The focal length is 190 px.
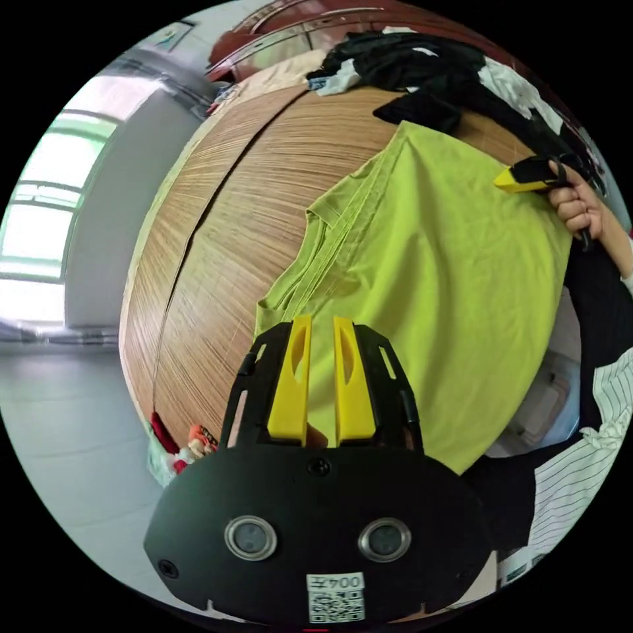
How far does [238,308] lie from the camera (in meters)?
0.423

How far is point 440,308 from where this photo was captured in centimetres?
24.4

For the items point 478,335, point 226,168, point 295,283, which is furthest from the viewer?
point 226,168

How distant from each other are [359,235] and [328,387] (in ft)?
0.888

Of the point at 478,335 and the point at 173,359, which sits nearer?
the point at 478,335

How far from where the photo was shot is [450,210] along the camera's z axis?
234 millimetres

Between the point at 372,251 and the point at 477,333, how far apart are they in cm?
21.2

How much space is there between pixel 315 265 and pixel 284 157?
0.377 metres

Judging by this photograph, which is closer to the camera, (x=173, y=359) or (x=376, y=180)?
(x=376, y=180)

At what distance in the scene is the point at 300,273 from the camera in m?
0.341

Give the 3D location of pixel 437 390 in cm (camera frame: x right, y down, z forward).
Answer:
(18.2, 10.4, 24.0)

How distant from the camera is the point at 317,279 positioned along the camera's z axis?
1.056ft

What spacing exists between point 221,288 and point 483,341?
1.887 feet

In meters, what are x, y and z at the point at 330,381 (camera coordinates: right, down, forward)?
(0.021, 0.101, 0.312)

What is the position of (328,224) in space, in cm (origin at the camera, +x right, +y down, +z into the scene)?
(1.8, -18.7, 32.5)

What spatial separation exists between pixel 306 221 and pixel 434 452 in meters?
0.499

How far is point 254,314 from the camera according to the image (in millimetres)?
399

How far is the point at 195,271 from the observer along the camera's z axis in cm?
51.9

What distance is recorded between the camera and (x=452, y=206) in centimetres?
23.2

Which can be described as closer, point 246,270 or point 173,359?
point 246,270

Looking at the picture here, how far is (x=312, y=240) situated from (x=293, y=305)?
0.133 m

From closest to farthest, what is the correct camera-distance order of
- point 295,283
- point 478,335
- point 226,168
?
point 478,335
point 295,283
point 226,168

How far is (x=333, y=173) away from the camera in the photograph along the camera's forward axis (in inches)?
13.28
